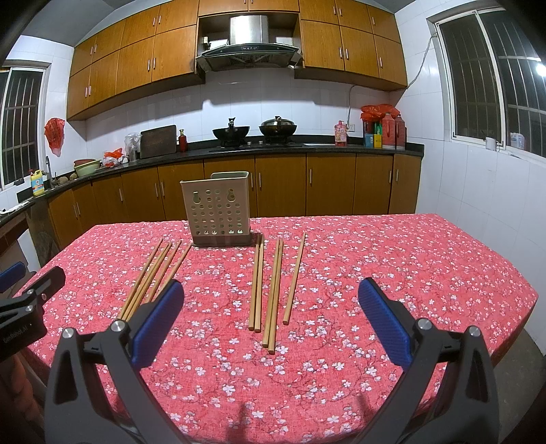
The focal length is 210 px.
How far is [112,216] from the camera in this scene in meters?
1.489

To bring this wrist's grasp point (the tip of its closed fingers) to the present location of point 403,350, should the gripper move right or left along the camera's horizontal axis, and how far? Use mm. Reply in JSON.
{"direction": "right", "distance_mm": 47}

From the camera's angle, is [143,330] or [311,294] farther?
[311,294]

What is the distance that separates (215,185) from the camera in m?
0.378

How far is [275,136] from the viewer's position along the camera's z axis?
1.644 metres

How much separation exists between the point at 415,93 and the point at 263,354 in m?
2.322

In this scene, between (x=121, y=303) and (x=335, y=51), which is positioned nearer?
(x=121, y=303)

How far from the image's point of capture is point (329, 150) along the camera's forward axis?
4.881 ft

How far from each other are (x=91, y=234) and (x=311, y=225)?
0.674m

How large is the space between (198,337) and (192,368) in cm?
4.6

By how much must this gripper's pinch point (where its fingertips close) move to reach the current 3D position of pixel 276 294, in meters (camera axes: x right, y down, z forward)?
(0.006, 0.066, 0.158)

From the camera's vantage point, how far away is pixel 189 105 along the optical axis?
5.675 feet

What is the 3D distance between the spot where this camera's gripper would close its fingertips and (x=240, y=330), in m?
0.146

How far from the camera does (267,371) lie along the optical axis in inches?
7.05

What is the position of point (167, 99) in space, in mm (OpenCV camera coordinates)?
(-1068, -1257, 1672)

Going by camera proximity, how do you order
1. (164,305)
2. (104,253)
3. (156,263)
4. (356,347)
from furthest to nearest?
1. (104,253)
2. (156,263)
3. (356,347)
4. (164,305)

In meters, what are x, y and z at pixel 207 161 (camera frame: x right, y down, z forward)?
(-0.470, -0.450, 1.432)

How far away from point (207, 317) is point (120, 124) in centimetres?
245.6

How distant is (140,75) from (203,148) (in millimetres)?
1004

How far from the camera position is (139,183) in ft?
4.660

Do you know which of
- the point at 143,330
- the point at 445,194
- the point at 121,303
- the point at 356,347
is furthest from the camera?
the point at 445,194

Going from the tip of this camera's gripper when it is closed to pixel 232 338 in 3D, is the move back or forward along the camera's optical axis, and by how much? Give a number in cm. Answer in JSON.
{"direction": "forward", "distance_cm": 9.0}

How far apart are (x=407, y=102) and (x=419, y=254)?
2068mm

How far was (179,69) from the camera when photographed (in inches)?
50.38

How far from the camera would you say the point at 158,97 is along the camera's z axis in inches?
64.86

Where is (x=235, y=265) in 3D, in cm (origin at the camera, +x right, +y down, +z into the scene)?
(-6.6, 7.6, 36.4)

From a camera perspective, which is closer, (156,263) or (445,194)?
(156,263)
